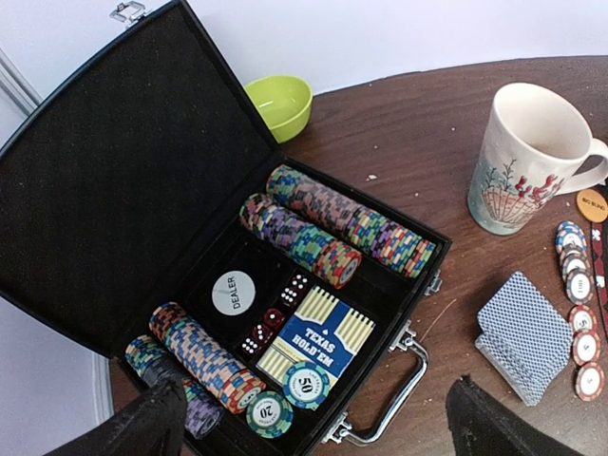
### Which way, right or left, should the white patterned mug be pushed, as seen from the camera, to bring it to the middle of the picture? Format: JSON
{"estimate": "left"}

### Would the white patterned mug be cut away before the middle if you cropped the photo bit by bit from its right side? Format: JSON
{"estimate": "yes"}

